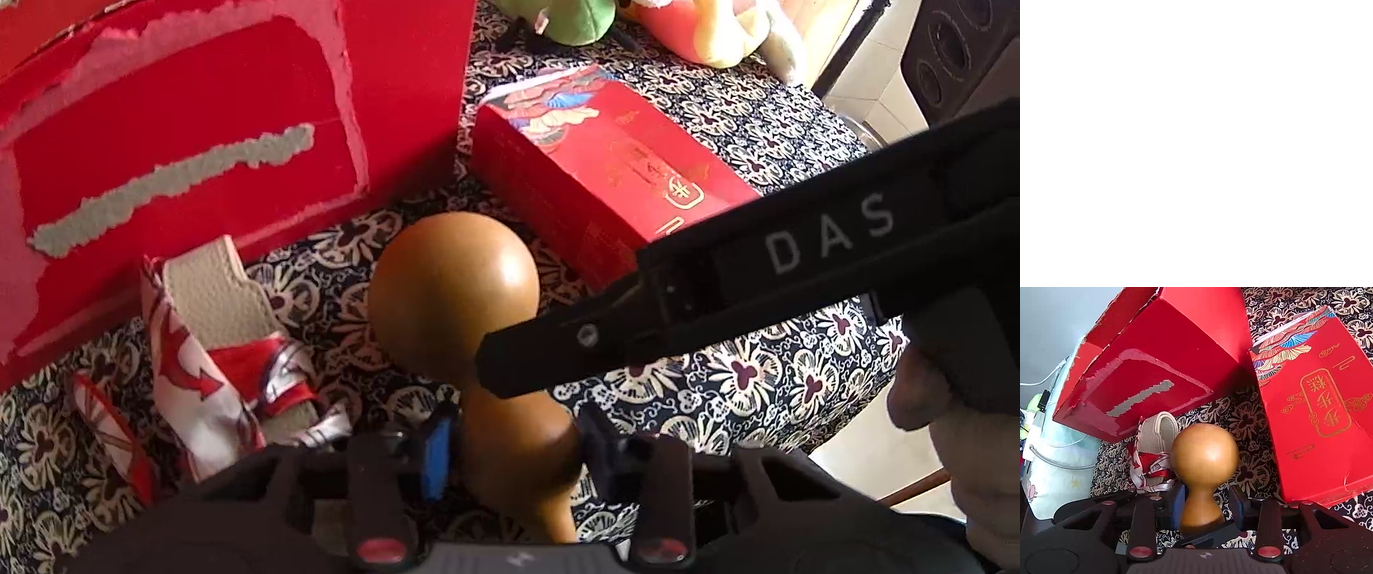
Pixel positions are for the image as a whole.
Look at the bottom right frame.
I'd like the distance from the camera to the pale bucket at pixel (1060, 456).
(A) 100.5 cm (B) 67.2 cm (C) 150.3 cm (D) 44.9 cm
(D) 44.9 cm
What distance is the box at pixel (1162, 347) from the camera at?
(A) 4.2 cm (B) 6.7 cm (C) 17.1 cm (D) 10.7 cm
(C) 17.1 cm
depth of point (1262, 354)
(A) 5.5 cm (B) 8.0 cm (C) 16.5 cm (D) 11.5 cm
(C) 16.5 cm
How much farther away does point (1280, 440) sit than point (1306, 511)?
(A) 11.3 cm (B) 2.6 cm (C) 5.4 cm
(C) 5.4 cm
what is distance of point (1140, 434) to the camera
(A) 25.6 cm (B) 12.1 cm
(A) 25.6 cm
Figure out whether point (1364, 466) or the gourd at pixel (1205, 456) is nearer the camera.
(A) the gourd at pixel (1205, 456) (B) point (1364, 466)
(B) point (1364, 466)
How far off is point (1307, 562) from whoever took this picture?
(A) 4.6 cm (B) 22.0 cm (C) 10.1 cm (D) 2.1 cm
(A) 4.6 cm
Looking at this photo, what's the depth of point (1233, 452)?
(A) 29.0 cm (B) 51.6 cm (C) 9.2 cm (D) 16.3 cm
(D) 16.3 cm
